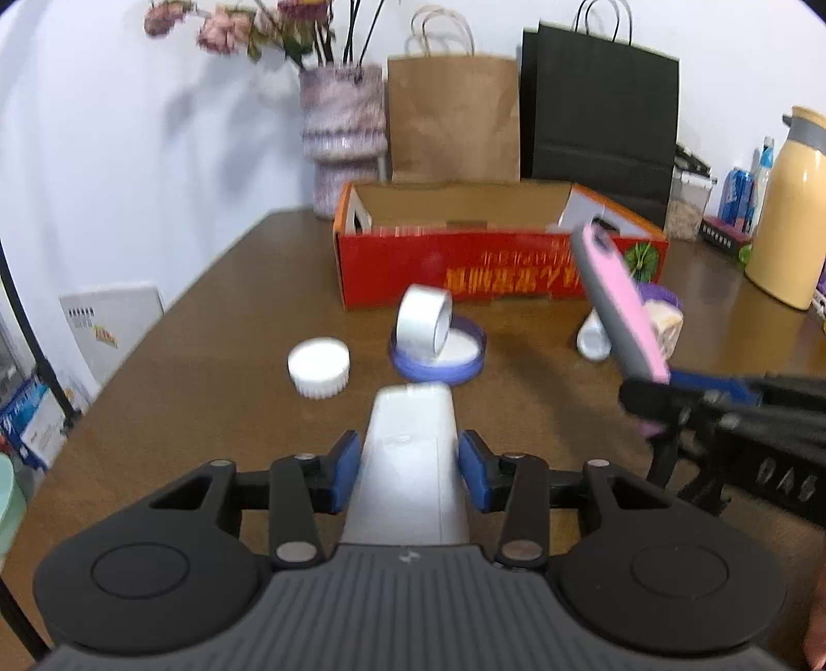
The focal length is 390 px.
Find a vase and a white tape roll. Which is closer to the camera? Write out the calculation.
Vase: at (342, 98), depth ~ 45.4 cm
White tape roll: at (426, 310), depth ~ 24.8 cm
Compare the depths: 24.8 < 45.4
Closer: white tape roll
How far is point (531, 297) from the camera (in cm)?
35.4
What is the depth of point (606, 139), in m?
0.479
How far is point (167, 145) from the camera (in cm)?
58.4
